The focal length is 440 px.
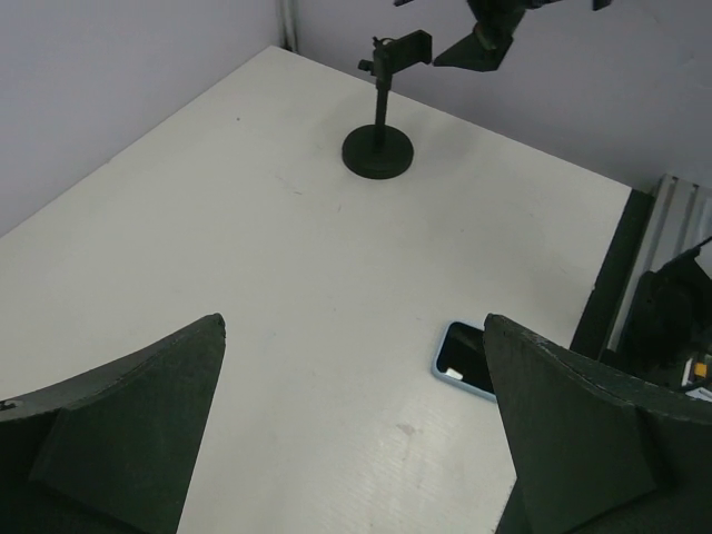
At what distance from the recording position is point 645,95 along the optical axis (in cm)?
60.8

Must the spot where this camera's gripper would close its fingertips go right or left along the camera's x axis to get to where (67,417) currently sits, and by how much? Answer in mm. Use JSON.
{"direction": "left", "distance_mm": 45}

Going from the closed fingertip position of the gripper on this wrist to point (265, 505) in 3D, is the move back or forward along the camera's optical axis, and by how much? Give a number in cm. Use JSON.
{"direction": "forward", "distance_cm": 26.6}

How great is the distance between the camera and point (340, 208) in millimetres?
621

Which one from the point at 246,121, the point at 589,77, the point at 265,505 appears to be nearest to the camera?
the point at 265,505

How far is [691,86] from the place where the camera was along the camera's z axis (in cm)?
57.3

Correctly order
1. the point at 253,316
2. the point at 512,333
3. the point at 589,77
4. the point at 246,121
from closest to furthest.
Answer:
the point at 512,333
the point at 253,316
the point at 589,77
the point at 246,121

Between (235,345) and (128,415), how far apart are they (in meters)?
0.432

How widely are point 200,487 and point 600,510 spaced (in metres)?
0.430

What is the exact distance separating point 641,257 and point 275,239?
49.4 centimetres

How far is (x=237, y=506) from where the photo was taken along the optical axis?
0.415m

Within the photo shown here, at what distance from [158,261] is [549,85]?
0.628 meters

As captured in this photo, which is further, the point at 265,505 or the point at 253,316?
the point at 253,316

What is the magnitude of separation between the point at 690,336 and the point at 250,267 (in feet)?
1.607

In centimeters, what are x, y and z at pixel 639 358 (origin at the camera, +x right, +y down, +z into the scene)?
(32.0, 9.7, 49.4)

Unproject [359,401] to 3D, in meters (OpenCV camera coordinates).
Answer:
(0.001, 0.137, 0.473)

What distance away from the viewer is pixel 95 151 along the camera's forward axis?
0.640 meters

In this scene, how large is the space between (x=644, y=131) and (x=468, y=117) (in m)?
0.277

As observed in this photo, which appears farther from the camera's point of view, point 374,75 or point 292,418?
point 374,75

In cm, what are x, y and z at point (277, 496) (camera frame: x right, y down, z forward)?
(-7.9, 21.6, 42.1)

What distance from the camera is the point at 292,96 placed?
0.759m

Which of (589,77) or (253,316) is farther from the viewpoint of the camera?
(589,77)

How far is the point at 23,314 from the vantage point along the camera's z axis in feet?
1.710

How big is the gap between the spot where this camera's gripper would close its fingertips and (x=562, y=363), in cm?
7.0

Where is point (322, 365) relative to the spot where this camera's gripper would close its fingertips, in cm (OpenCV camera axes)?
(-4.0, 8.6, 34.4)

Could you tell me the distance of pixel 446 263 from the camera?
573 millimetres

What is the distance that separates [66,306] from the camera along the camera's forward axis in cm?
52.8
